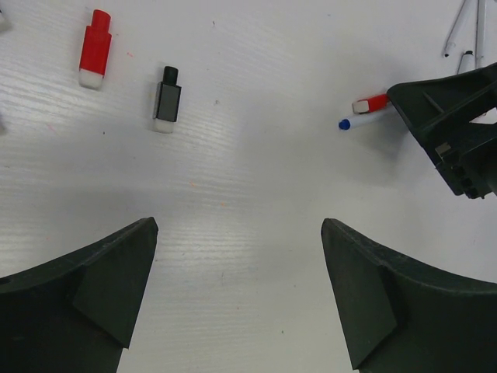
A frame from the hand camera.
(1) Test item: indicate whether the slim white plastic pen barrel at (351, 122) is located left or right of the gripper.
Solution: From what I can see, right.
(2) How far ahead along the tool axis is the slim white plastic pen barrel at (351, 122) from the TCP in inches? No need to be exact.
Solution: Approx. 5 inches.
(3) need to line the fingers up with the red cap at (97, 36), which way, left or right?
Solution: The answer is left.
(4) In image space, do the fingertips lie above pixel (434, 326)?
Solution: Yes.
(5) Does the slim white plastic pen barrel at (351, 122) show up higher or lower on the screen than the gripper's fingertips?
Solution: The slim white plastic pen barrel at (351, 122) is higher in the picture.
